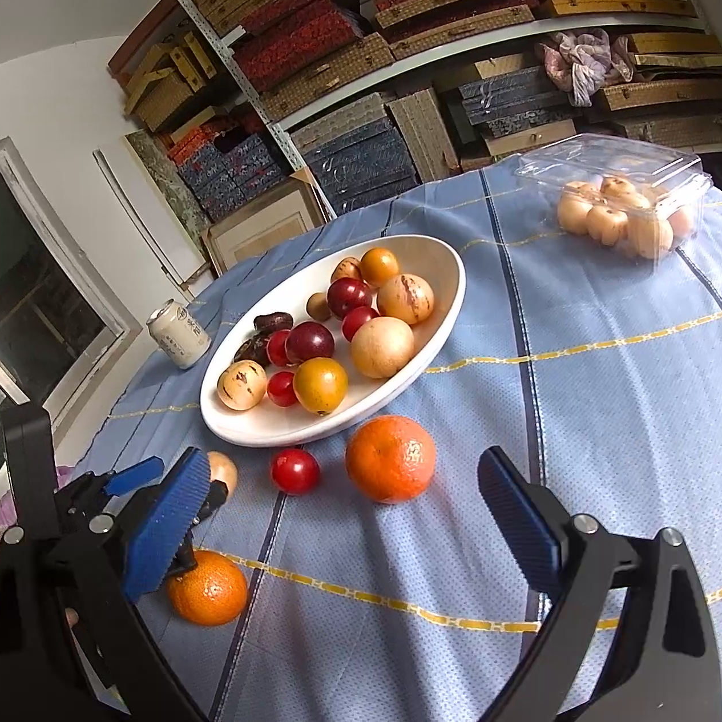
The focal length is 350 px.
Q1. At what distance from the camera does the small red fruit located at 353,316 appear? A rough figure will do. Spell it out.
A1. Two hundred seventy-two millimetres

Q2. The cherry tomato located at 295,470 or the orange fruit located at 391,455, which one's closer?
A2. The orange fruit

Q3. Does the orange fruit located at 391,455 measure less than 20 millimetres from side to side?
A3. Nope

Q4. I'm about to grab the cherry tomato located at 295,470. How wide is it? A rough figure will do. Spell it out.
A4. Thirty millimetres

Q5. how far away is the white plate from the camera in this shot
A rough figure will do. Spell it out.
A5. Two hundred sixty-three millimetres

